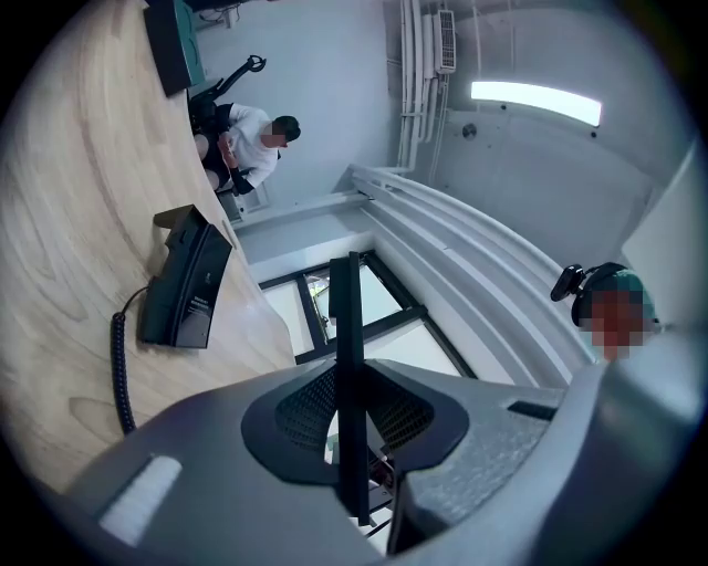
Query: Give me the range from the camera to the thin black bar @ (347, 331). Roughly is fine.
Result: 0.1 metres
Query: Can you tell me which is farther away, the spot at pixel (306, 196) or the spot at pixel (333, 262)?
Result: the spot at pixel (306, 196)
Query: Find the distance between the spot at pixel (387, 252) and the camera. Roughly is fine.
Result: 1.6 metres
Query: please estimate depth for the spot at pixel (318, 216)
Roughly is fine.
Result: 2.1 metres
